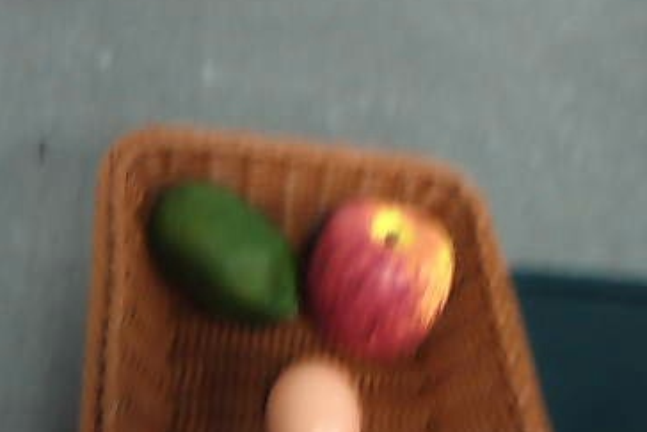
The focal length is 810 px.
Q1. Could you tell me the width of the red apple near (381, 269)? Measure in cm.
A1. Roughly 6.7 cm

